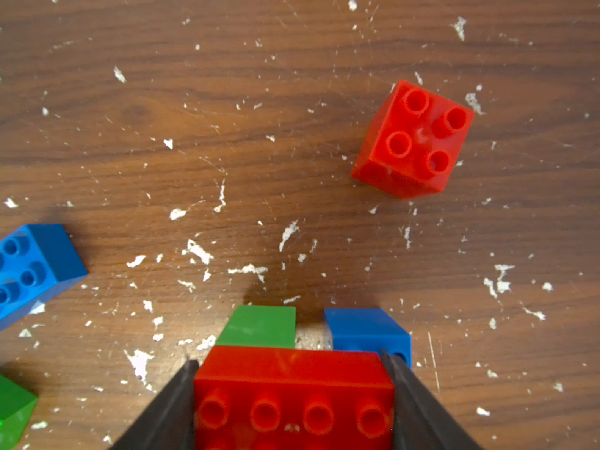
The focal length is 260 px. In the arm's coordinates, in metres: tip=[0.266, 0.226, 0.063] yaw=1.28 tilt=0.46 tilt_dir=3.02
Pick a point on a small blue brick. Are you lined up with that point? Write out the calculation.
Small blue brick: pixel (361, 329)
Where the gripper would land: (285, 375)
Gap right in the image ≈ 0.032 m
Gap up in the image ≈ 0.011 m
Image right, in the arm's axes = (cos(yaw), sin(yaw)) = (cos(1.28), sin(1.28)) = (0.287, 0.958)
Image up, in the arm's axes = (-sin(yaw), cos(yaw)) = (-0.958, 0.287)
Move = gap right * image right + gap up * image up = 0.032 * (0.287, 0.958) + 0.011 * (-0.958, 0.287) = (-0.001, 0.034) m
New position = tip + move = (0.266, 0.226) + (-0.001, 0.034) = (0.265, 0.260) m
Length of the move = sqrt((-0.001)^2 + 0.034^2) = 0.034 m
Lined up (within 0.02 m)? 0.034 >= 0.02, so no
